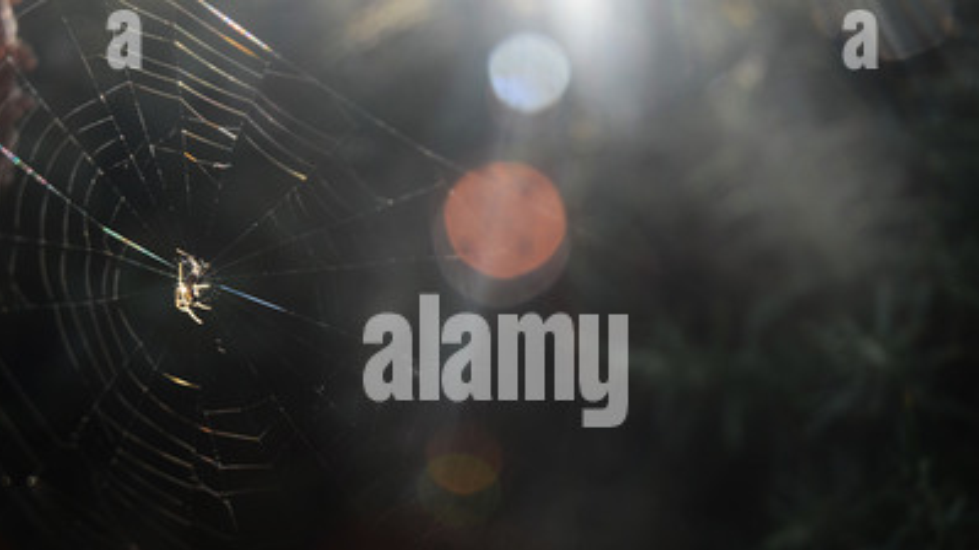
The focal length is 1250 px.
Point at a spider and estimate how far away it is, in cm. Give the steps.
Pixel: (190, 286)
Endpoints: (185, 251), (197, 322)
Apparent size = √((197 − 185)² + (322 − 251)²) = 72 px
Physical size ≈ 1.7 cm
Distance = focal length × physical size / apparent size = 1250 × 1.7 / 72 = 29.5 cm
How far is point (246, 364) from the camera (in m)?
0.30
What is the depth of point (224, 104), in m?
0.29
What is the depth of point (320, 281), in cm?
29.7
